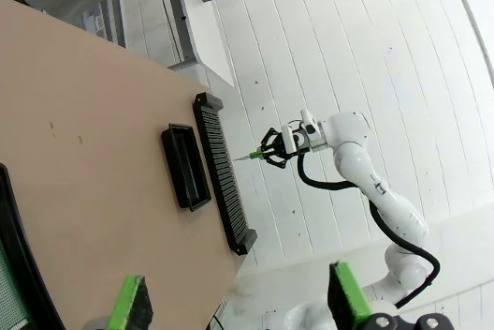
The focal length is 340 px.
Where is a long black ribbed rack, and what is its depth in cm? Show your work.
Pixel: (207, 105)
Opposite edges: (204, 93), (245, 253)
Size in pixels = √((245 − 204)² + (253 − 93)²) = 165 px
True size ≈ 47.3 cm
Distance = focal length × true size / size in pixels = 340 × 47.3 / 165 = 97.5 cm
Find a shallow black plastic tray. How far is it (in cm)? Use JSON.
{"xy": [173, 135], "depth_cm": 67.1}
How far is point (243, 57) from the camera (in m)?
2.14
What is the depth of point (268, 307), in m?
2.14
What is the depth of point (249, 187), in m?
2.15
